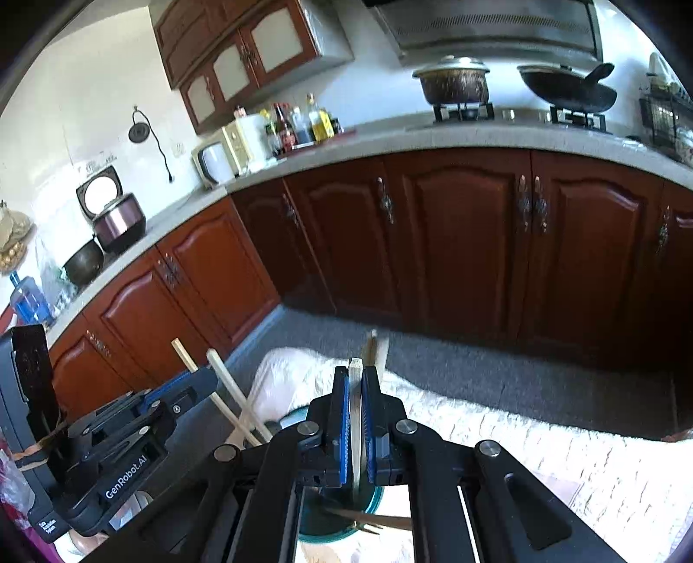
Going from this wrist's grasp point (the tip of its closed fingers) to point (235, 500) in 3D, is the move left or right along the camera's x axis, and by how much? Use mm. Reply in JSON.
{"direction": "left", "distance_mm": 32}

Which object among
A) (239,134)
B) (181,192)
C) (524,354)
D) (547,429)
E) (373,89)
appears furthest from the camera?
(181,192)

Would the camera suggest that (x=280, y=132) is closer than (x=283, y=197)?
No

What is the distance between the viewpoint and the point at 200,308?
3.489ft

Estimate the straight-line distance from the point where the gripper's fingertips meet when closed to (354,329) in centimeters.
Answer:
111.4

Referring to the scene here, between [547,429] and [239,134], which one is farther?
[239,134]

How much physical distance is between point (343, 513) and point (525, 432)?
195mm

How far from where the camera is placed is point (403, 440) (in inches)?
2.92

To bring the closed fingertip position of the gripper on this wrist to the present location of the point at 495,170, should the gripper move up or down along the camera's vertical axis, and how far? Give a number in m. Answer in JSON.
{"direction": "up", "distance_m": 0.366}

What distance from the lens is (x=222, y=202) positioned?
1.049m

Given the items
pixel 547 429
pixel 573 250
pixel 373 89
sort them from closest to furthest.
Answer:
pixel 547 429 → pixel 573 250 → pixel 373 89

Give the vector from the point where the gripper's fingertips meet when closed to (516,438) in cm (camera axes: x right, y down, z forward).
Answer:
(17.2, 9.7, 8.3)

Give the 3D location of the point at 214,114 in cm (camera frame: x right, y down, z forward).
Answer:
(-77.3, -110.9, 108.6)

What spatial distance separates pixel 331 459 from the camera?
0.071 m

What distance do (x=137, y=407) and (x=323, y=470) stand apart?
16.0cm

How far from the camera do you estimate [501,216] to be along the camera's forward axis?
57.7 centimetres

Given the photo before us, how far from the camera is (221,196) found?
1034 mm

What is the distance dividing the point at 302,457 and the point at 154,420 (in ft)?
0.331

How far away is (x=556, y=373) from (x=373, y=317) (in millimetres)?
798

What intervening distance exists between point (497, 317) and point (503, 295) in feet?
0.316

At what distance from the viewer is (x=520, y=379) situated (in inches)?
31.11

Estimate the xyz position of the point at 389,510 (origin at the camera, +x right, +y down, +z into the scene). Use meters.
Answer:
(0.045, 0.228, 0.237)

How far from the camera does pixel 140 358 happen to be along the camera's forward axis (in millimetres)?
847

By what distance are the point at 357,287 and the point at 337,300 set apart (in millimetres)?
160

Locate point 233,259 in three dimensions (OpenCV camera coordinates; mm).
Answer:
(-544, -229, 1160)

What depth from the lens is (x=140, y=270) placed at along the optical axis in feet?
2.626
